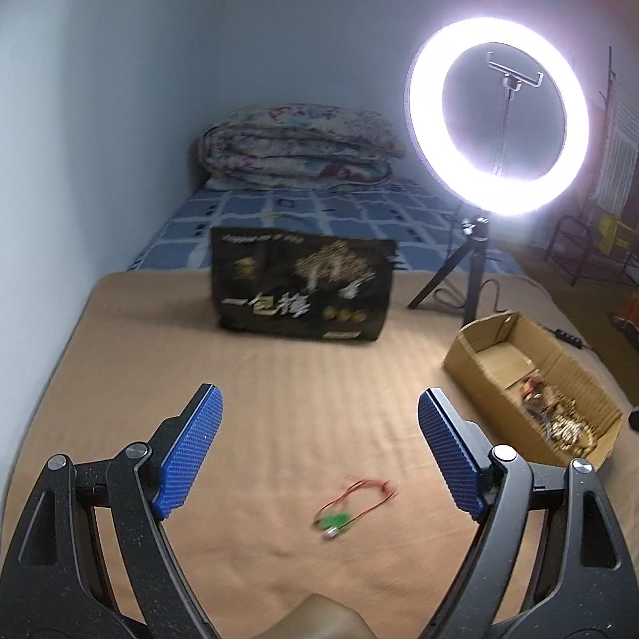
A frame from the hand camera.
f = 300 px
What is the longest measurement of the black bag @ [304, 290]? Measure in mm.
Roughly 235 mm
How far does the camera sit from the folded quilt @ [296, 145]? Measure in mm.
Roughly 946 mm
